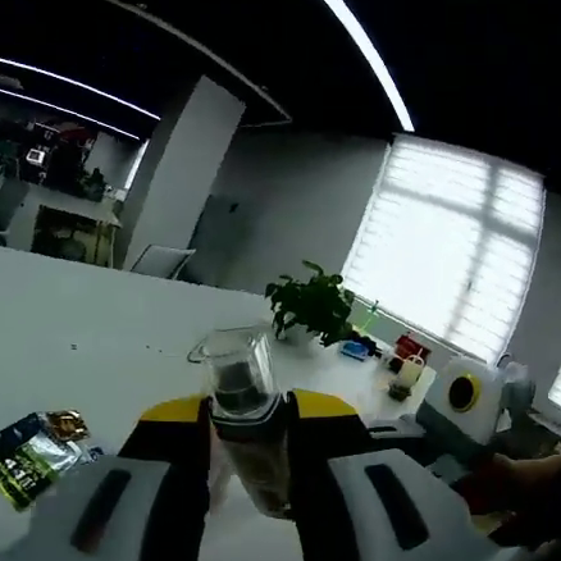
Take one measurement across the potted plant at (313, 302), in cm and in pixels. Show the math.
Real size ≈ 34.7 cm
Endpoints: (270, 301), (351, 304)
Size in pixels = √((351 - 270)² + (304 - 301)²) = 81 px
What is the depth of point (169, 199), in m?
2.87
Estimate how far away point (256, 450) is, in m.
0.09
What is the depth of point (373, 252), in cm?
242.3
